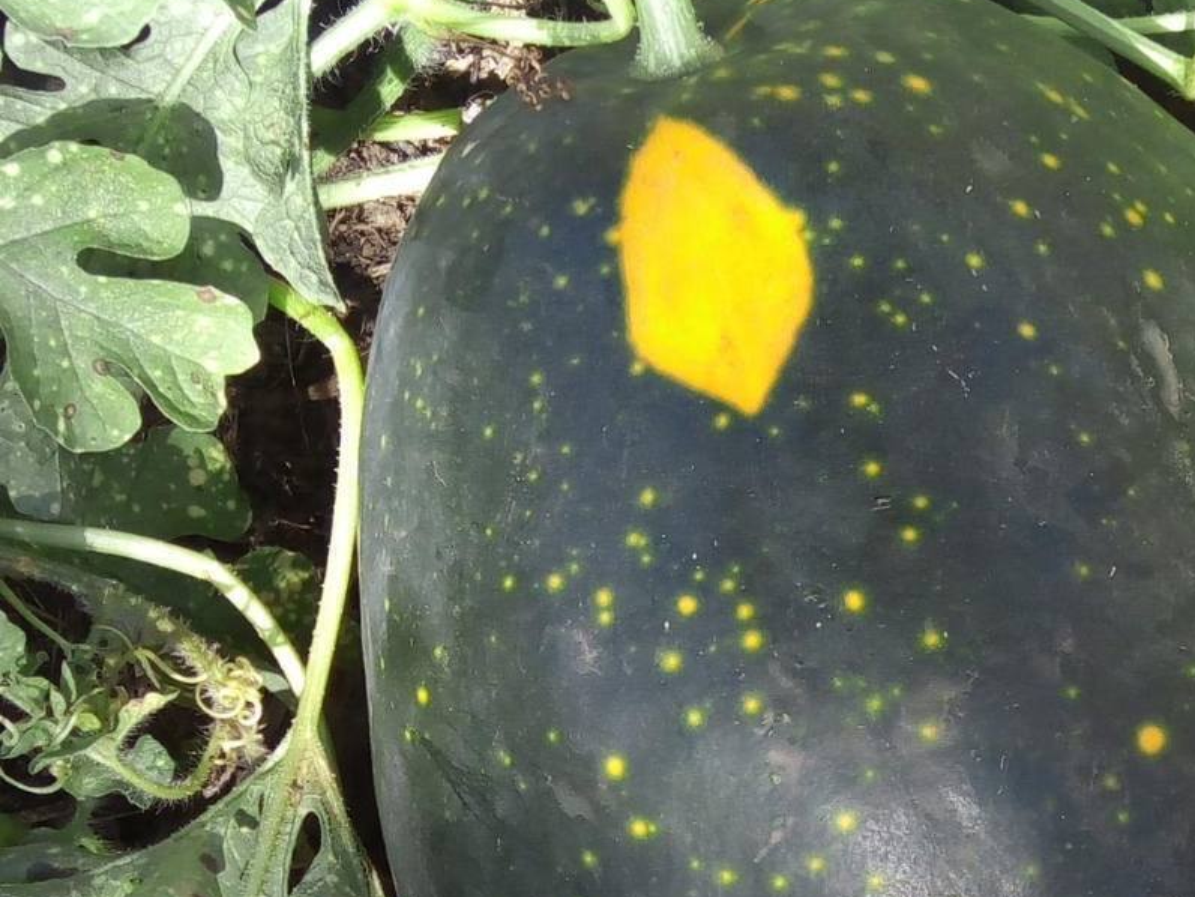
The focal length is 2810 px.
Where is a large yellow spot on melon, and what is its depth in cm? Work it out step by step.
Location: (710, 266)
Opposite edges: (670, 117), (749, 413)
Size in the image = √((749 − 670)² + (413 − 117)²) = 306 px
Actual size ≈ 4.0 cm
Distance = focal length × actual size / size in the image = 2810 × 4.0 / 306 = 36.7 cm
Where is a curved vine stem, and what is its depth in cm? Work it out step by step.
Location: (341, 498)
Opposite edges: (308, 736), (331, 314)
Size in the image = √((331 − 308)² + (736 − 314)²) = 423 px
Actual size ≈ 6.5 cm
Distance = focal length × actual size / size in the image = 2810 × 6.5 / 423 = 43.2 cm
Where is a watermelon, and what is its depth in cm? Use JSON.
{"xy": [967, 693], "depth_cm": 36.1}
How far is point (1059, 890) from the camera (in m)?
0.363
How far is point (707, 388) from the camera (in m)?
0.369
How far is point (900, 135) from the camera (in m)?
0.379
